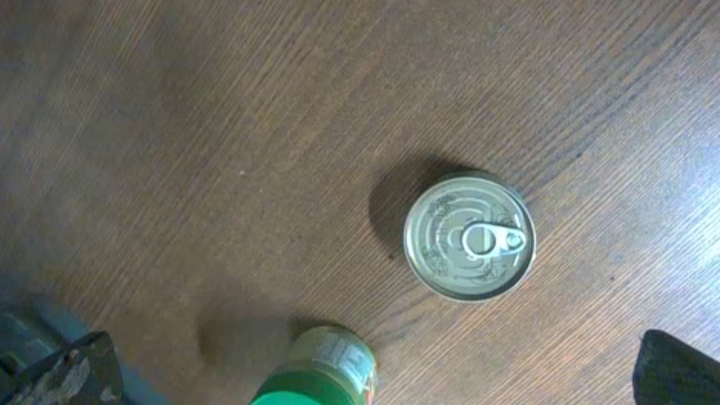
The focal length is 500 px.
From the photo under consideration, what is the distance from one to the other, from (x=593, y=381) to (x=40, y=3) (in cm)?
46.5

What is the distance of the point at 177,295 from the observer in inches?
15.18

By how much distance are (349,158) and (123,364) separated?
246mm

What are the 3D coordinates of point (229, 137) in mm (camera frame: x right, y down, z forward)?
(-90, -45, 347)

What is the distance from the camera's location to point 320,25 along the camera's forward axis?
1.033ft

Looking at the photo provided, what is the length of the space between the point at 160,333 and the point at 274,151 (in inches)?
6.92

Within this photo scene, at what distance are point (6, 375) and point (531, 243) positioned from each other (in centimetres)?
34.7

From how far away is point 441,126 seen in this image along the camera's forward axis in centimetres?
31.1

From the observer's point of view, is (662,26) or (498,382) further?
(498,382)

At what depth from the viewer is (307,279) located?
357 mm

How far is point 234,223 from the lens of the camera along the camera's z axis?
361 mm

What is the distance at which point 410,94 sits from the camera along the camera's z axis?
0.31m

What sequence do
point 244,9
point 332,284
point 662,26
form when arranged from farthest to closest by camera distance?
point 332,284, point 244,9, point 662,26

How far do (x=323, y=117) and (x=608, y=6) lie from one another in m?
0.18

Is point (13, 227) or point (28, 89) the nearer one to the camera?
point (28, 89)

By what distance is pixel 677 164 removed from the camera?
0.926 feet

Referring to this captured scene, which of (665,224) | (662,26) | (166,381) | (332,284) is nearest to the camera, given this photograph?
(662,26)

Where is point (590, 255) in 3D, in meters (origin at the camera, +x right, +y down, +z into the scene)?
(0.144, 0.033, 0.306)

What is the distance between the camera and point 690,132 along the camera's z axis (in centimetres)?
27.7

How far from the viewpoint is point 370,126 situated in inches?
12.65

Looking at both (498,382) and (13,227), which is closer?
(498,382)

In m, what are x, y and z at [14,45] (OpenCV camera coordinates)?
(-0.257, -0.117, 0.372)

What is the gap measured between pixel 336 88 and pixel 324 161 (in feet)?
0.16
